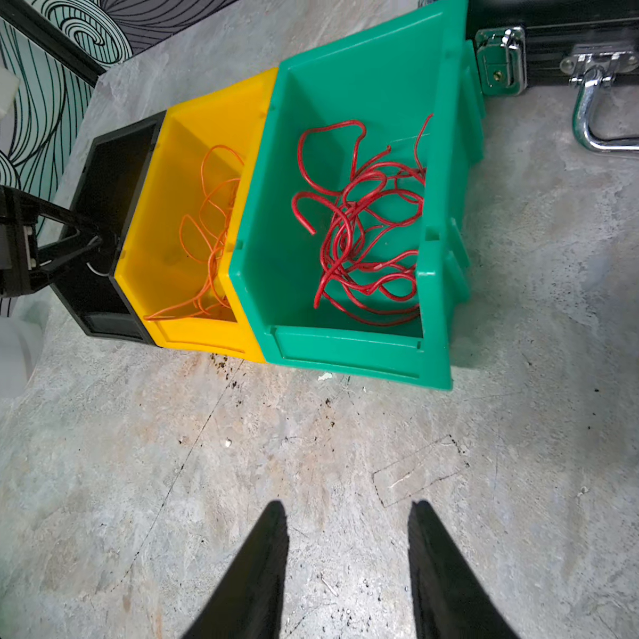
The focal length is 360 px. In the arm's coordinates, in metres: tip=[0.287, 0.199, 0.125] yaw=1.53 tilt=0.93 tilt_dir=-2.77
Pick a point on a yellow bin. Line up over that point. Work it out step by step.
Yellow bin: at (161, 278)
Where the gripper would land: (447, 486)
Offset right in the image ≈ -0.198 m
Offset up in the image ≈ 0.140 m
Image right, in the arm's axes = (cos(yaw), sin(yaw)) = (cos(1.53), sin(1.53)) = (0.041, 0.999)
Image up, in the arm's axes = (-sin(yaw), cos(yaw)) = (-0.999, 0.041)
Move = offset right × image right + offset up × image up = -0.198 × (0.041, 0.999) + 0.140 × (-0.999, 0.041) = (-0.148, -0.192) m
Goal = tip + move = (0.287, 0.199) + (-0.148, -0.192) = (0.139, 0.007) m
Distance to move = √((-0.148)² + (-0.192)²) = 0.242 m
Lined up before the move (within 0.02 m)? 0.242 ≥ 0.02, so no
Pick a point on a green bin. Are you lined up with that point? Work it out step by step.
Green bin: at (395, 74)
Where the gripper would land: (447, 486)
Offset right in the image ≈ 0.006 m (measured parallel to the ground, though from here the point appears left of the landing spot)
Offset up in the image ≈ 0.214 m
Image right, in the arm's axes = (cos(yaw), sin(yaw)) = (cos(1.53), sin(1.53)) = (0.041, 0.999)
Image up, in the arm's axes = (-sin(yaw), cos(yaw)) = (-0.999, 0.041)
Move = offset right × image right + offset up × image up = 0.006 × (0.041, 0.999) + 0.214 × (-0.999, 0.041) = (-0.214, 0.015) m
Goal = tip + move = (0.287, 0.199) + (-0.214, 0.015) = (0.073, 0.214) m
Distance to move = √((-0.214)² + 0.015²) = 0.215 m
Lined up (within 0.02 m)? 0.215 ≥ 0.02, so no
